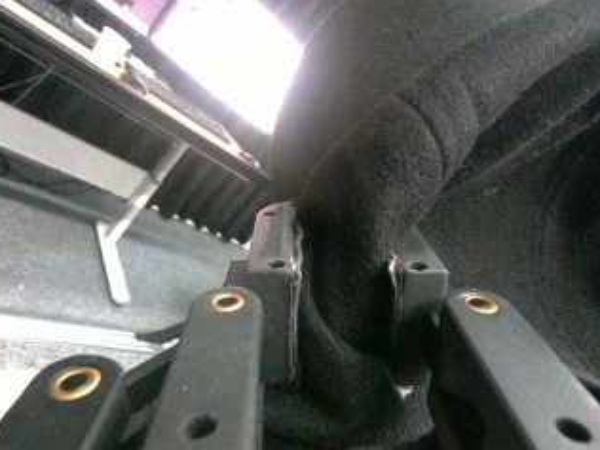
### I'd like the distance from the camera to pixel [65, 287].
142.6 centimeters

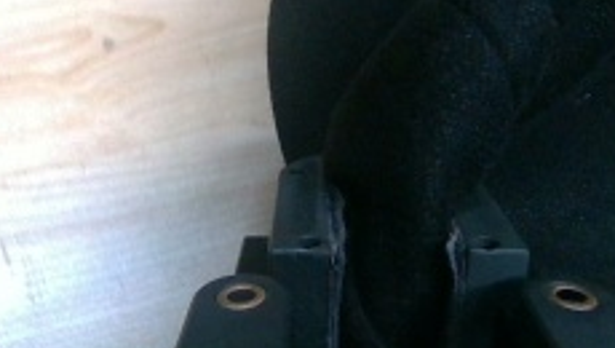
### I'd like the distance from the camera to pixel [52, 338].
15.4 centimeters

